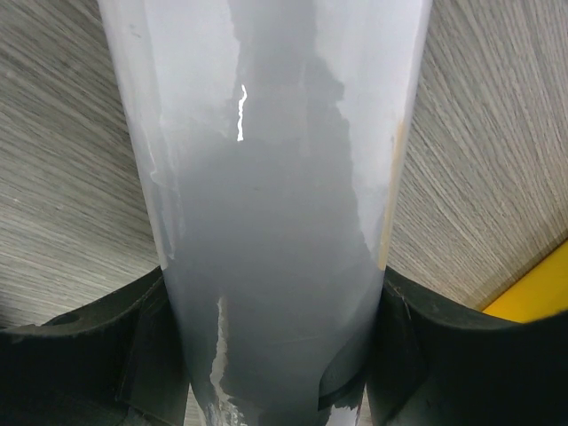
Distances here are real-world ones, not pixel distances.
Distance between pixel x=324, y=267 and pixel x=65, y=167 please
about 3.8 in
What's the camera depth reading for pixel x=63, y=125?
about 4.3 in
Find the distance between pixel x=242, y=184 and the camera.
about 2.5 in
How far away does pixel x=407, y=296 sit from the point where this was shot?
about 3.4 in
